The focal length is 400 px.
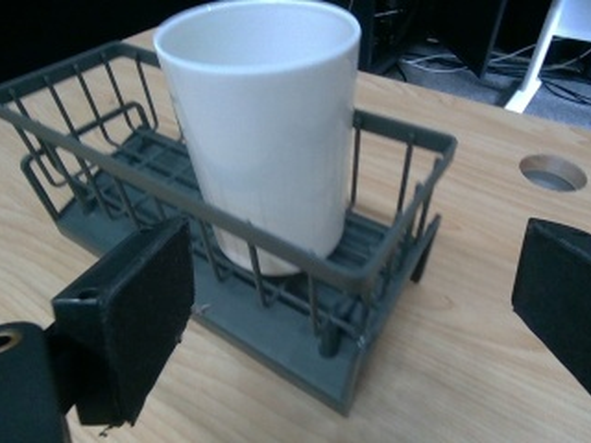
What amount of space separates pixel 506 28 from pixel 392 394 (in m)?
2.113

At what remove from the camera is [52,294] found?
25.1 centimetres

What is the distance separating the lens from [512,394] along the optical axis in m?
0.191

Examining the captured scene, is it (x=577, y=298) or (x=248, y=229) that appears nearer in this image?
(x=577, y=298)

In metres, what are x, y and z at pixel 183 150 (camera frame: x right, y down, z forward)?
(-0.077, -0.049, 0.282)

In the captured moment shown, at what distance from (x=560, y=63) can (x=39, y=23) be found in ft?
6.300

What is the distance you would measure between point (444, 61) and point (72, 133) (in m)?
1.894

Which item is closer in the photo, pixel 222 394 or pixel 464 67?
pixel 222 394

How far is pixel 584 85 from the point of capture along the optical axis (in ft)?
5.273

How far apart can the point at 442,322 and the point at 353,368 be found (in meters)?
0.089

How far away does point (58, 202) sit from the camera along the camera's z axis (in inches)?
12.42

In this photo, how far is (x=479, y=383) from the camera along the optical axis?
0.644ft

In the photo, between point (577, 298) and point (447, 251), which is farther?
point (447, 251)

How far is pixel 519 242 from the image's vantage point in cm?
26.1

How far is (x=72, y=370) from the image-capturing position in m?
0.063

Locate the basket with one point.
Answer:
[96, 139]

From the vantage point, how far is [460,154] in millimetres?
335

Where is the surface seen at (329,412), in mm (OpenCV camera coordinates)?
(17, 92, 191)
